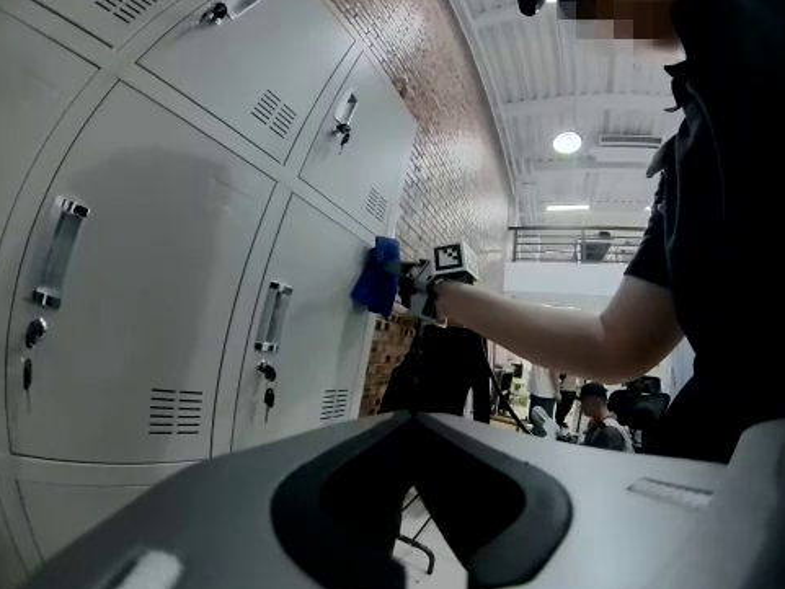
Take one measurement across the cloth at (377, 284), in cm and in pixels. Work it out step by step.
Real span ≈ 16.7 cm
Endpoints: (368, 311), (394, 240)
Span in pixels = √((394 − 368)² + (311 − 240)²) = 76 px
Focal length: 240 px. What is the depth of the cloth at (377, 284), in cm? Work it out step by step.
Distance = focal length × real span / span in pixels = 240 × 16.7 / 76 = 52.7 cm
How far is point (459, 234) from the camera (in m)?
2.47
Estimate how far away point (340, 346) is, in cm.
48.1
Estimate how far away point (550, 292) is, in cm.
500.2
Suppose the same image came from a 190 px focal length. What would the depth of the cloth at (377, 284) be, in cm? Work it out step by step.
Distance = focal length × real span / span in pixels = 190 × 16.7 / 76 = 41.8 cm
